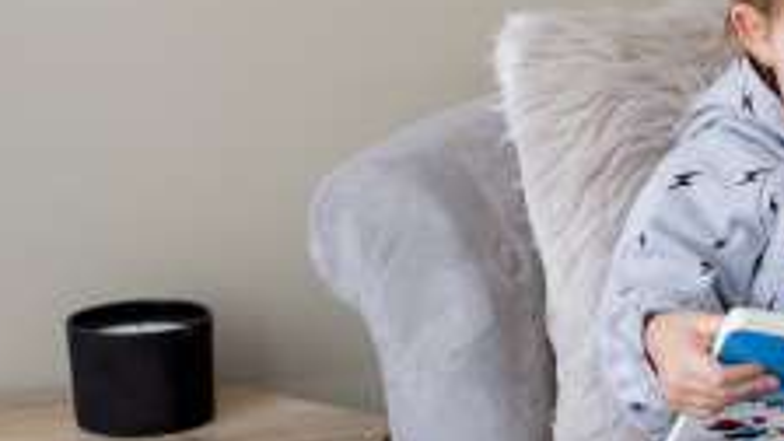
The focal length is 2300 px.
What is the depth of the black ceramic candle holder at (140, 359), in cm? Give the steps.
Edge pixels: (68, 367), (215, 367)
Actual size: about 12.6 cm
Size in the image = 215 - 68 = 147 px
Distance = focal length * actual size / size in the image = 2300 * 12.6 / 147 = 197.1 cm
